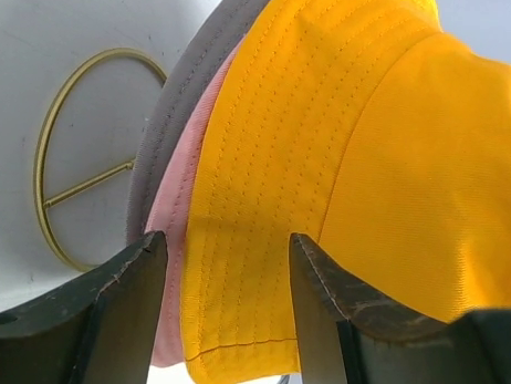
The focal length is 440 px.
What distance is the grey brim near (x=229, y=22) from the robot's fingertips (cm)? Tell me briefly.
Roughly 8.0 centimetres.
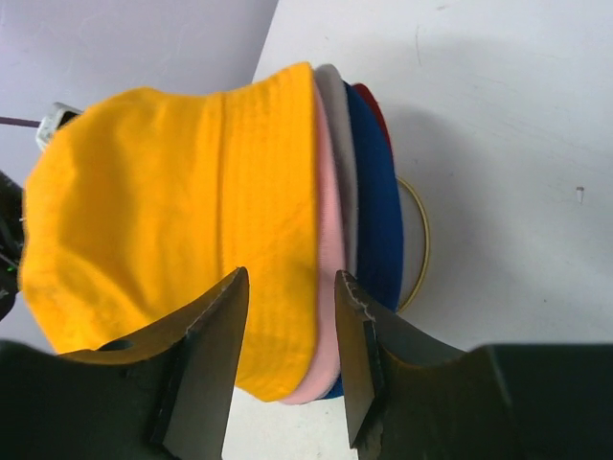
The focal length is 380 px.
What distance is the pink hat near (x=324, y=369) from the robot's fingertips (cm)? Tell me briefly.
Roughly 6.5 centimetres.
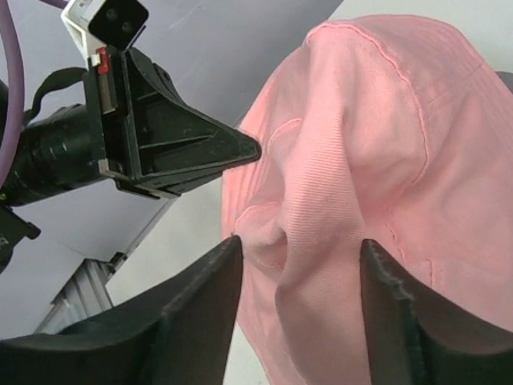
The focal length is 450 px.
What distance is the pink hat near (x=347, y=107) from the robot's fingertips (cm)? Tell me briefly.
Roughly 5.9 centimetres.
